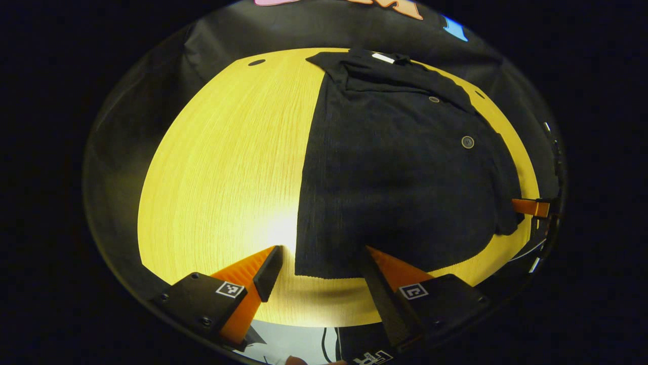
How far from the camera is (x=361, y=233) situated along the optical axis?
139mm

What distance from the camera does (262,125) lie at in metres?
0.191

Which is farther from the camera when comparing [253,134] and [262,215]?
[253,134]

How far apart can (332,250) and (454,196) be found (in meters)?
0.153

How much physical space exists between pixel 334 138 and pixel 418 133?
114 mm

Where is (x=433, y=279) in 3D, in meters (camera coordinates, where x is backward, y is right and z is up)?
(-0.064, 0.066, -0.066)

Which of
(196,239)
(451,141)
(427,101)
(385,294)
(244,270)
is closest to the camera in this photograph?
(385,294)

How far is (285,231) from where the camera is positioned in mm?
145

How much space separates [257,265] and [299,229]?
0.056 metres

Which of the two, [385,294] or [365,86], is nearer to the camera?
[385,294]

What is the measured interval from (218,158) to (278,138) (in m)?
0.086

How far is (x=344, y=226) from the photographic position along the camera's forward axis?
0.142m

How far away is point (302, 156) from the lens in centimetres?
17.3

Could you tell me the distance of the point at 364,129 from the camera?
0.180m

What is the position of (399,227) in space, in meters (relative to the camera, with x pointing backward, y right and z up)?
(-0.138, 0.073, -0.047)

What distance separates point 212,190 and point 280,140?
10.8 cm

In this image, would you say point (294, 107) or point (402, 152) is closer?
point (402, 152)

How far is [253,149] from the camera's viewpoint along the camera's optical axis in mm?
178

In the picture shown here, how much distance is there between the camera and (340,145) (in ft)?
0.564

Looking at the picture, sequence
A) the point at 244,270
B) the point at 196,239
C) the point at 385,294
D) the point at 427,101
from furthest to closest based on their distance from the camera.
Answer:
the point at 427,101, the point at 196,239, the point at 244,270, the point at 385,294

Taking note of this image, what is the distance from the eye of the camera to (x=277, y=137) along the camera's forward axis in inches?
7.23

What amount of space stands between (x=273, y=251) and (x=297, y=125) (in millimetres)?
164

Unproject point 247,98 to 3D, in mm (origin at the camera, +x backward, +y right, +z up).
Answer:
(-221, -134, 171)
